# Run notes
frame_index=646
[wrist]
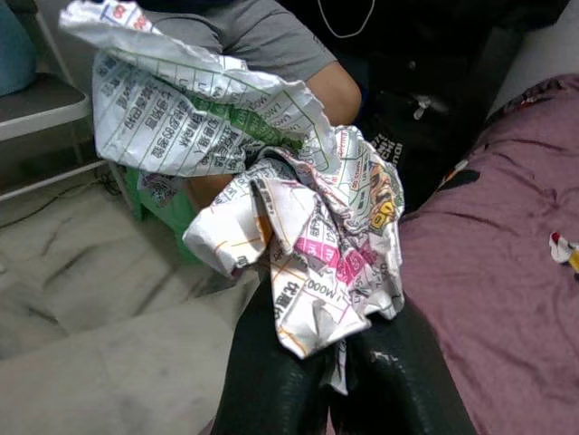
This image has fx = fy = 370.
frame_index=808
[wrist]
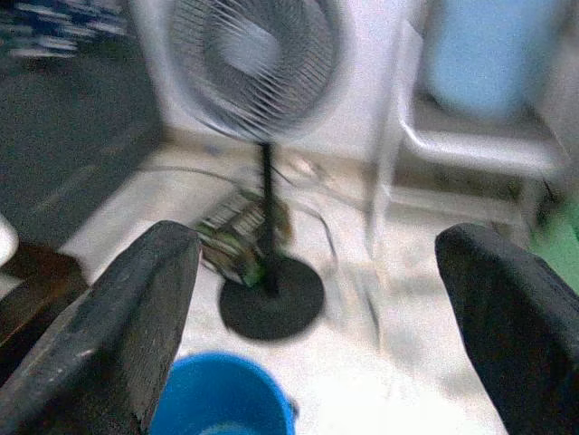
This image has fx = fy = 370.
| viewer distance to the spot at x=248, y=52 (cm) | 49.3 |
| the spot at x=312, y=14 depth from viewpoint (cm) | 48.9 |
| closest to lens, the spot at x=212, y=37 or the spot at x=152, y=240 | spot at x=152, y=240 |
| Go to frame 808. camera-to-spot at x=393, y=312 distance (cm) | 96.2 |
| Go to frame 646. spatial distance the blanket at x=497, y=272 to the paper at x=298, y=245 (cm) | 61.0 |
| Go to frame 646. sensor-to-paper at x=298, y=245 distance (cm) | 6.7 |
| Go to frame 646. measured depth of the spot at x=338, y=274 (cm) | 6.7 |
